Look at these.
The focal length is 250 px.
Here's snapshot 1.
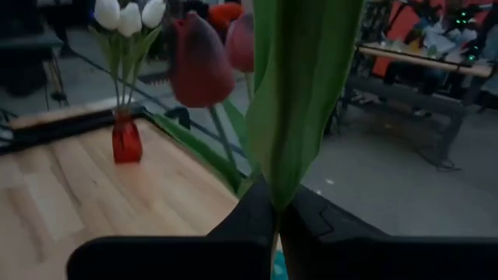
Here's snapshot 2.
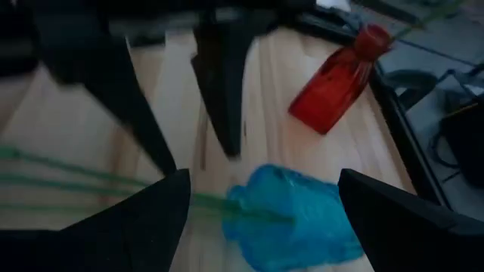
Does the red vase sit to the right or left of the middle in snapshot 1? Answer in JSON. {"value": "left"}
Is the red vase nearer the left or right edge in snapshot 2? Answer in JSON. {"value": "right"}
